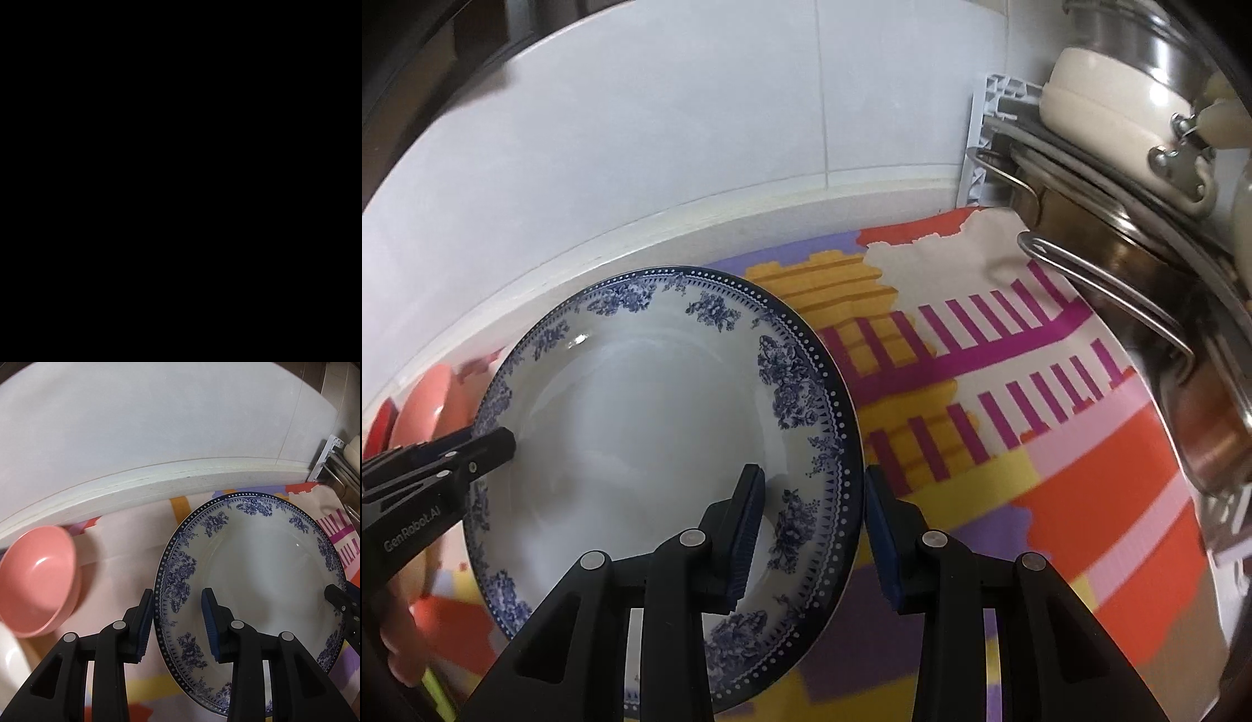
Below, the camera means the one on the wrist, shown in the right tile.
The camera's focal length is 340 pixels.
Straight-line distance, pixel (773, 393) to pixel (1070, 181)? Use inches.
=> The Euclidean distance from pixel (773, 393) to pixel (1070, 181) measures 9.1 inches.
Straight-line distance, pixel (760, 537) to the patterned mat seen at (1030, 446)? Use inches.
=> The Euclidean distance from pixel (760, 537) to the patterned mat seen at (1030, 446) measures 6.1 inches.
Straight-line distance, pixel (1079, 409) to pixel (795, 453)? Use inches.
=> The Euclidean distance from pixel (1079, 409) to pixel (795, 453) measures 7.4 inches.
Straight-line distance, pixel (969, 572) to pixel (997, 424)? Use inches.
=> The Euclidean distance from pixel (969, 572) to pixel (997, 424) measures 5.4 inches.
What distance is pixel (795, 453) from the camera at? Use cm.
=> In this image, the depth of pixel (795, 453) is roughly 11.9 centimeters.
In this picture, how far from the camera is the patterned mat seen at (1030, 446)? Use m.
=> The camera is separated from the patterned mat seen at (1030, 446) by 0.165 meters.
